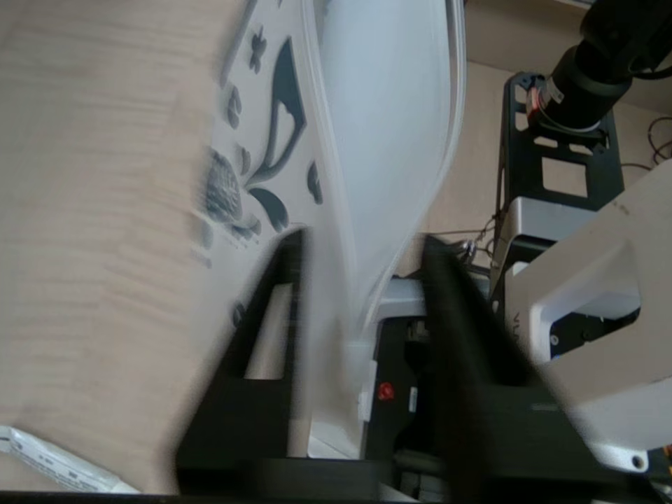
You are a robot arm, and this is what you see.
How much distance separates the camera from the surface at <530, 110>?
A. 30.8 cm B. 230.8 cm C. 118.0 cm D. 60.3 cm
D.

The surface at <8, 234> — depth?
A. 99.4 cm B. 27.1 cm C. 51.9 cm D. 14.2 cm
B.

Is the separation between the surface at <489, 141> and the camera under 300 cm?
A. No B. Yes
B.

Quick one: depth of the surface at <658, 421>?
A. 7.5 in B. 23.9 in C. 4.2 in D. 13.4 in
D.

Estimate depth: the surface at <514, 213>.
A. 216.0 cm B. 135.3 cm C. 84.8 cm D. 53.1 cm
D.

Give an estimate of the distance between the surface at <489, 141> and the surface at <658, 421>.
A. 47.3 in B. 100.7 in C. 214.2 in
A.

